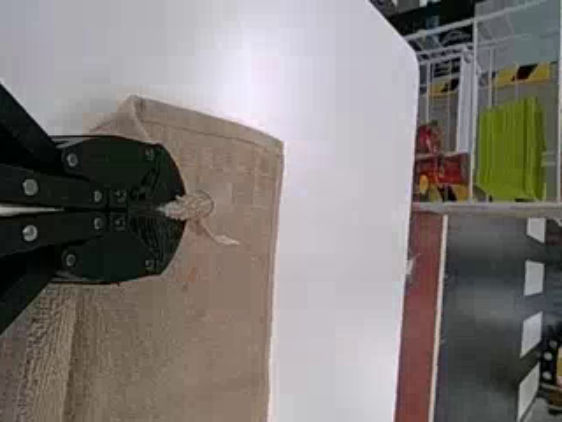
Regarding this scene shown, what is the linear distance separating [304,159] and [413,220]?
2.235 metres

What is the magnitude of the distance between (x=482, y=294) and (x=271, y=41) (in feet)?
13.707

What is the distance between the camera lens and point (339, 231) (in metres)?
0.462

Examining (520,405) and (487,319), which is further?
(520,405)

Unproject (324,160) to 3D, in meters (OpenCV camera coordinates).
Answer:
(0.051, -0.058, 0.439)

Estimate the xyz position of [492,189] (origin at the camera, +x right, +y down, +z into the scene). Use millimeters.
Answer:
(752, -78, 1286)

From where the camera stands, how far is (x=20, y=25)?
0.234 meters

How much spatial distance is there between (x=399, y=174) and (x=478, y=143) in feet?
3.220

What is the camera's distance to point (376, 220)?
20.58 inches

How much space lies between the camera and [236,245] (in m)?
0.339

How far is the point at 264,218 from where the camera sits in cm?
36.4

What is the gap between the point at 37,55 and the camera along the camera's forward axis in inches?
9.47

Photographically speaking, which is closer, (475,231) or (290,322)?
(290,322)

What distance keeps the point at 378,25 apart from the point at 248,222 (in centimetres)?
35.2

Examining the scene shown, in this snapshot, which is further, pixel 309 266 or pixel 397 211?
pixel 397 211

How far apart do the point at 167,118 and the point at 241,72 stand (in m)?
0.096

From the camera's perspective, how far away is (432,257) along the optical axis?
2755 mm

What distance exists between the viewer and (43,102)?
0.798 ft

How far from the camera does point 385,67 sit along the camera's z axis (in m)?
0.530

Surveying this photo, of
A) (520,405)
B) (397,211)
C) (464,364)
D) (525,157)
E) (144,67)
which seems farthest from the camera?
(520,405)

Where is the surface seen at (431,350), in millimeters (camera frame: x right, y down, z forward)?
(1132, 1054, 2772)

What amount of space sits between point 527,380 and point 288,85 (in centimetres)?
752.1

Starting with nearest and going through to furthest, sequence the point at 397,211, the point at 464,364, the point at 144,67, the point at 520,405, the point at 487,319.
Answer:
the point at 144,67 < the point at 397,211 < the point at 464,364 < the point at 487,319 < the point at 520,405
